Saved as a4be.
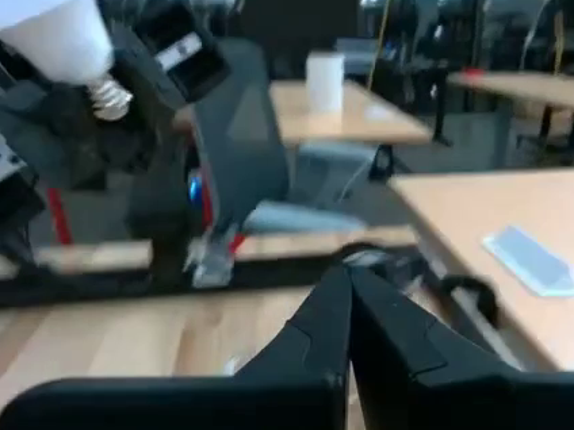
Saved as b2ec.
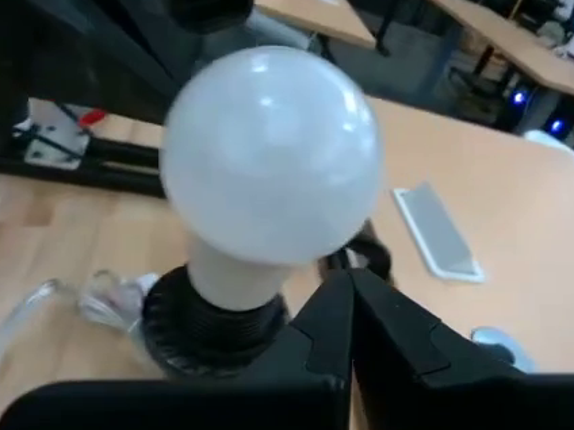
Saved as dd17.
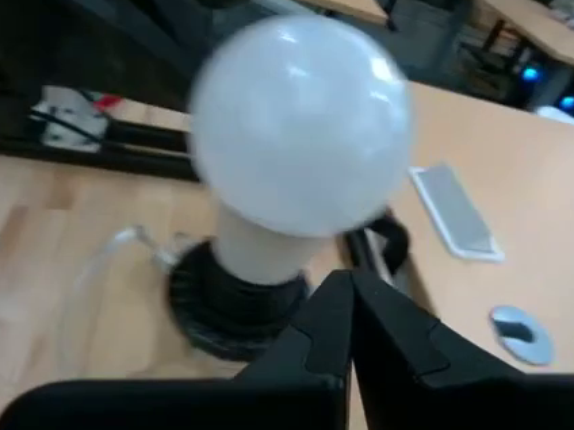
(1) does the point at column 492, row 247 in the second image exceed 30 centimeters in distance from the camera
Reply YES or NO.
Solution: YES
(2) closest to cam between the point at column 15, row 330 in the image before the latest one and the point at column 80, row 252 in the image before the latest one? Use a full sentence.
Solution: Of the point at column 15, row 330 in the image before the latest one and the point at column 80, row 252 in the image before the latest one, the lower depth value goes to the point at column 15, row 330 in the image before the latest one.
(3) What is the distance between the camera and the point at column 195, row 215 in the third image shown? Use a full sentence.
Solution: The z-distance from the camera to the point at column 195, row 215 in the third image shown is 47.8 centimeters.
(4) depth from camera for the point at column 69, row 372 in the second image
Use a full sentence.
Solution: Measured from the camera, the point at column 69, row 372 in the second image is 33.4 centimeters away.
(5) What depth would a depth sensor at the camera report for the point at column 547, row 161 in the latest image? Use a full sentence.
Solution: The point at column 547, row 161 in the latest image lies at roughly 88.0 centimeters from the camera.
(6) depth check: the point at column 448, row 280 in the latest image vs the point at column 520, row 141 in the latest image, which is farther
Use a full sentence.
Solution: Of the point at column 448, row 280 in the latest image and the point at column 520, row 141 in the latest image, the one with the larger depth is the point at column 520, row 141 in the latest image.
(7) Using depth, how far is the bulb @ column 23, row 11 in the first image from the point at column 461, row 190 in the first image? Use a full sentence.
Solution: Measured point to point, the bulb @ column 23, row 11 in the first image and the point at column 461, row 190 in the first image are 97.6 centimeters apart.
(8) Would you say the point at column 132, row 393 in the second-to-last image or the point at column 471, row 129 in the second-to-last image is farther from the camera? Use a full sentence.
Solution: Of the point at column 132, row 393 in the second-to-last image and the point at column 471, row 129 in the second-to-last image, the one farther from the camera is the point at column 471, row 129 in the second-to-last image.
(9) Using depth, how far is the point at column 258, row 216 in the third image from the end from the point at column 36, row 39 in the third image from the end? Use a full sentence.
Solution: Measured in 3D, the distance from the point at column 258, row 216 in the third image from the end to the point at column 36, row 39 in the third image from the end is 76.0 centimeters.
